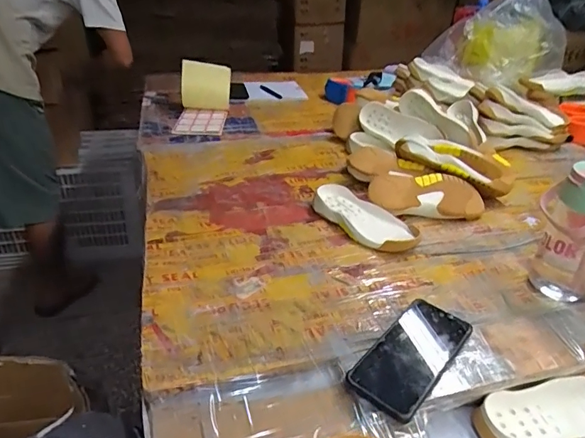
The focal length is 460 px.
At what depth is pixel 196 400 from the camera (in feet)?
1.597

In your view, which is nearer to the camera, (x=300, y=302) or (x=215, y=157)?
(x=300, y=302)

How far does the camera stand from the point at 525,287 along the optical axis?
2.181 ft

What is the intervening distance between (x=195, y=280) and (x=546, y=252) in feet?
1.597

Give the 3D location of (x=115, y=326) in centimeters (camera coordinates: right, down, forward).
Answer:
(-58.8, 35.9, 152.6)

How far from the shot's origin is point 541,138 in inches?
43.73

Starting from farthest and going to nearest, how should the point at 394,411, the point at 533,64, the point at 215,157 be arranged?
1. the point at 533,64
2. the point at 215,157
3. the point at 394,411

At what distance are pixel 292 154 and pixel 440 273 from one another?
0.483m

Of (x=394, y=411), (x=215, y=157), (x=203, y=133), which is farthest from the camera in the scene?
(x=203, y=133)

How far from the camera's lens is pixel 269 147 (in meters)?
1.072

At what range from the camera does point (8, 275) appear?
1751 millimetres

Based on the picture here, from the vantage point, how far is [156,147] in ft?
3.473

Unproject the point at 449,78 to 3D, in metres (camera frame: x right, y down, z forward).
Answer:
(0.460, -0.411, 1.334)

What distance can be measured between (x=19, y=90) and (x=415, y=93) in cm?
101.0

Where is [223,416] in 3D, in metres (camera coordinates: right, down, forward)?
(-0.072, 0.206, 0.477)

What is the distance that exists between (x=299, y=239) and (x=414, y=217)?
0.213m

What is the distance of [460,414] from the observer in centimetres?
52.4

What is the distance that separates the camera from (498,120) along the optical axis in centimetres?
106.3

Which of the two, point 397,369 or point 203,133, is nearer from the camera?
point 397,369

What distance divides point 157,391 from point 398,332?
28.1 centimetres

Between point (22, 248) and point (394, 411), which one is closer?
point (394, 411)

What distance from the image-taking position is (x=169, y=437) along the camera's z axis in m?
0.460

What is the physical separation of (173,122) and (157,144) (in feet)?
0.497
